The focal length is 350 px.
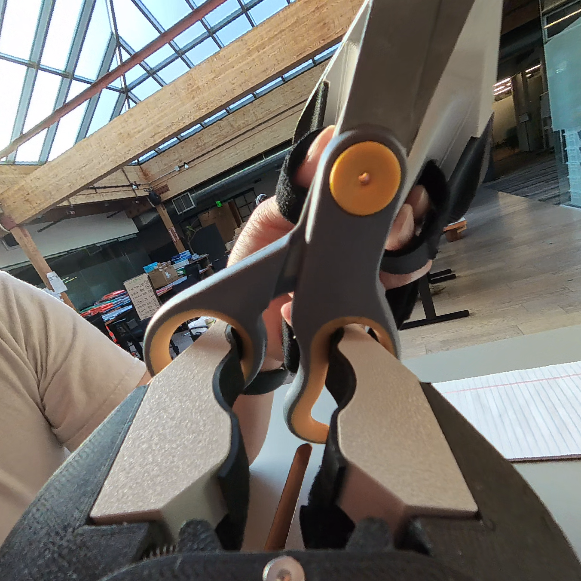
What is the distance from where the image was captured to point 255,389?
0.195 meters

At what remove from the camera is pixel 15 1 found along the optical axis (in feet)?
17.229

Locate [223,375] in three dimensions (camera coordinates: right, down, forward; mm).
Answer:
(-19, 25, 95)

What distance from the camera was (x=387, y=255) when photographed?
143 mm

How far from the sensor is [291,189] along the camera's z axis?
0.148m

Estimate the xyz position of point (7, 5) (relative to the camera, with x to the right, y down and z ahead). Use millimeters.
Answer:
(-3770, -3726, 5201)

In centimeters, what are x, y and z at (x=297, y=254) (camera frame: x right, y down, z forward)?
(0.2, -1.0, 10.8)

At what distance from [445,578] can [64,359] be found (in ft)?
1.248

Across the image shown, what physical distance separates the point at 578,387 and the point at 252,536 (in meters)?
0.335

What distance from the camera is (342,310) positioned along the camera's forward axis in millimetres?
110

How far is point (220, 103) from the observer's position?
5299 mm

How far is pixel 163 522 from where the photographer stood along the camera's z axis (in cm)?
5.7

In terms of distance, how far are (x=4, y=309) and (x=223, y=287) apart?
32.0cm

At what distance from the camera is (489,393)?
1.161 ft

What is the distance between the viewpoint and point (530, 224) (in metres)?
4.494

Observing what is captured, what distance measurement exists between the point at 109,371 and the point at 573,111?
5.186m
